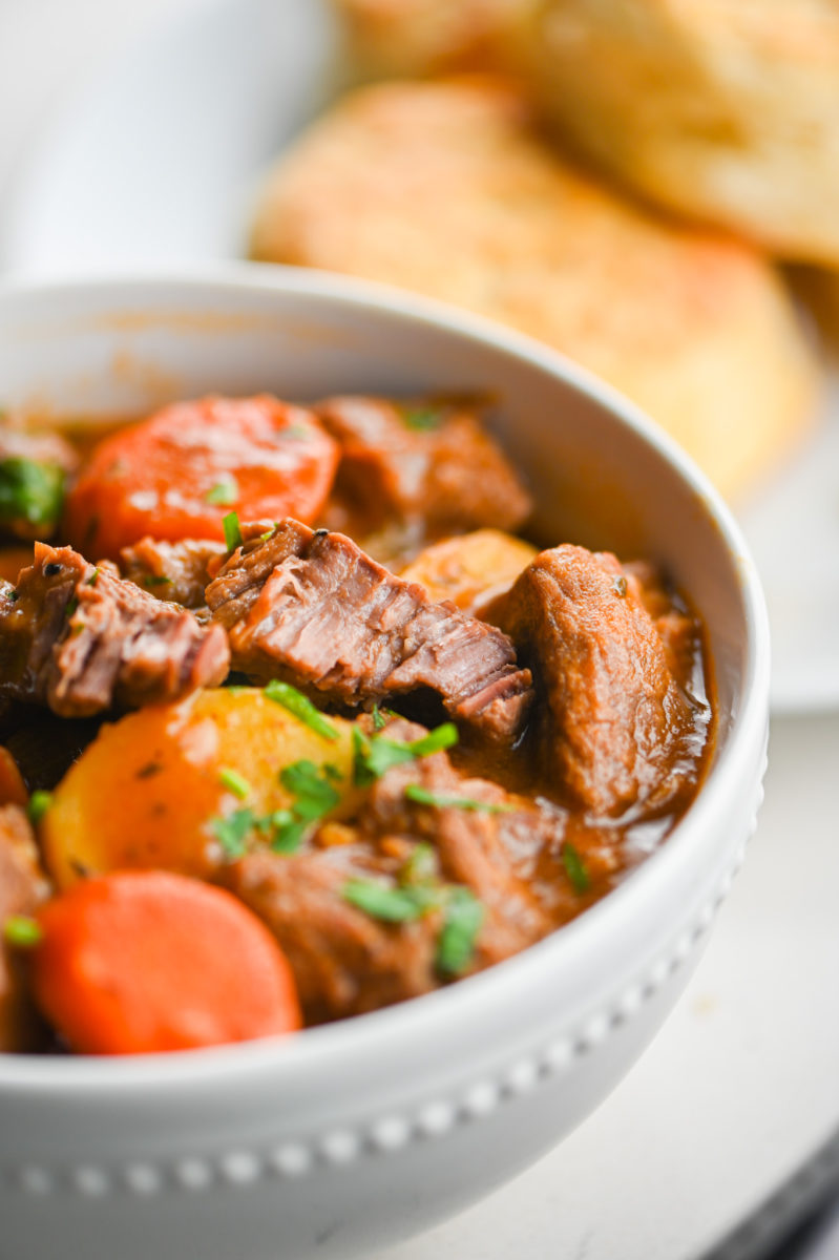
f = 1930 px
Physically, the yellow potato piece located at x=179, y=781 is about 3.1cm in length.
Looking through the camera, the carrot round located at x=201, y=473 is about 23.3cm away.
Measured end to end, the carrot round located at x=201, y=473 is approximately 3.3cm.
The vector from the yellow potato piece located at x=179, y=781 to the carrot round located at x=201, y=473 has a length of 5.8cm.
